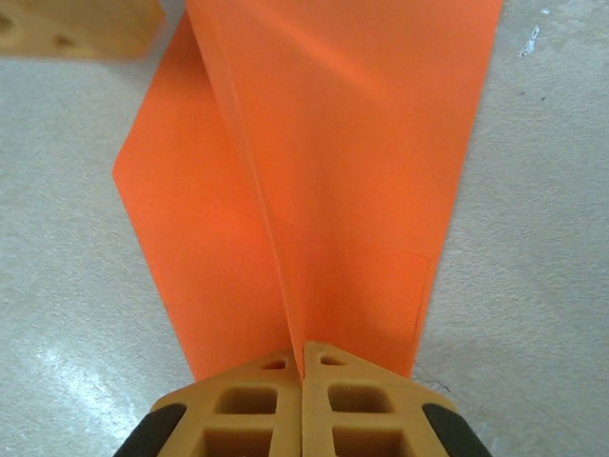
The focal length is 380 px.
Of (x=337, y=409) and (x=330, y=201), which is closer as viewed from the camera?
(x=337, y=409)

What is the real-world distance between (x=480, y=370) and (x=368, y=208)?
1.98 inches

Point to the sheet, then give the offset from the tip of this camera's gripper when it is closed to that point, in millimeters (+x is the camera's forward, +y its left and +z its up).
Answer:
(352,171), offset (10, -13, 49)

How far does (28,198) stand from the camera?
0.110 metres

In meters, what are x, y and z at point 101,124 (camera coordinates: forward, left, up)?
(0.115, 0.062, 0.031)

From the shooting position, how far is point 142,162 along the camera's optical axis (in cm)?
11.0

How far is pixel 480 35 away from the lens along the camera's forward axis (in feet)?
0.375

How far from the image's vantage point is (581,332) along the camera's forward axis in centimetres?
9.6

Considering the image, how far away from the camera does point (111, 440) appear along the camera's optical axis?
0.095 meters

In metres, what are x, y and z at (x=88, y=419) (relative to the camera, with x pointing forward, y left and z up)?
(0.096, 0.055, -0.050)

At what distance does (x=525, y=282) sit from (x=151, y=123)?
116mm

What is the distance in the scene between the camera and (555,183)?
10.5 centimetres

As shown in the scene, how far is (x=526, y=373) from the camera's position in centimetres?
9.5

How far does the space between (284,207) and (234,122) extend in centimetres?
3.0

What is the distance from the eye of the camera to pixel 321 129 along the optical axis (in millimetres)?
107

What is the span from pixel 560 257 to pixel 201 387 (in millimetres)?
96

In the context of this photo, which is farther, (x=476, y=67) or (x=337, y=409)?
(x=476, y=67)
